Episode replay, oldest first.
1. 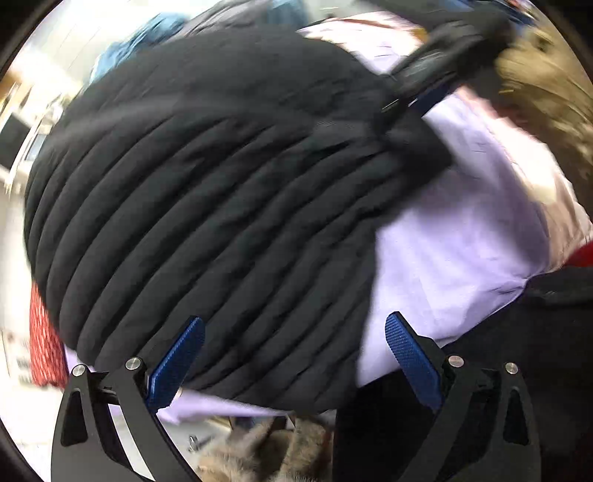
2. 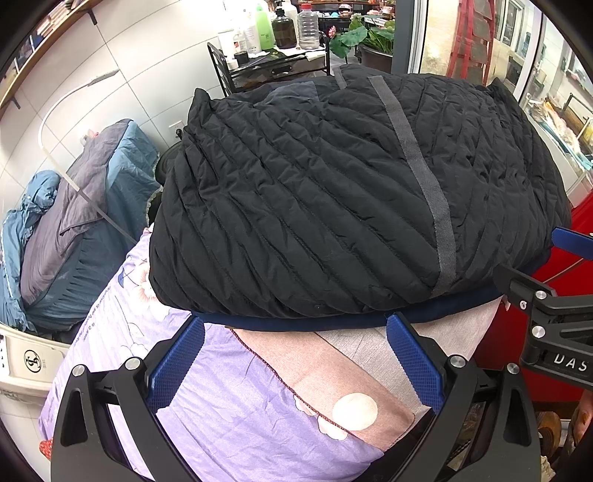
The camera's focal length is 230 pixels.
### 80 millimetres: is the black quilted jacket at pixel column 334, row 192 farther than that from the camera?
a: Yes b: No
a: Yes

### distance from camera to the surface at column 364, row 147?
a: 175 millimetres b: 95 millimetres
a: 175 millimetres

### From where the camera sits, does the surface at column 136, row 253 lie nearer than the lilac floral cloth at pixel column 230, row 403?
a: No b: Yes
a: No

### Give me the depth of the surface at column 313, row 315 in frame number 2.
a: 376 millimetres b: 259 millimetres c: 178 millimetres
c: 178 millimetres

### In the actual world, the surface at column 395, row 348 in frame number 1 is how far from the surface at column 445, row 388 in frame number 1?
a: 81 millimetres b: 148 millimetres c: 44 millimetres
c: 44 millimetres

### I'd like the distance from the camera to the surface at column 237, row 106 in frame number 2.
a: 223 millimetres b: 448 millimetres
a: 223 millimetres

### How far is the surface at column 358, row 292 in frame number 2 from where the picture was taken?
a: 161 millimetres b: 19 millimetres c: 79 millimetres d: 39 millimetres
a: 161 millimetres

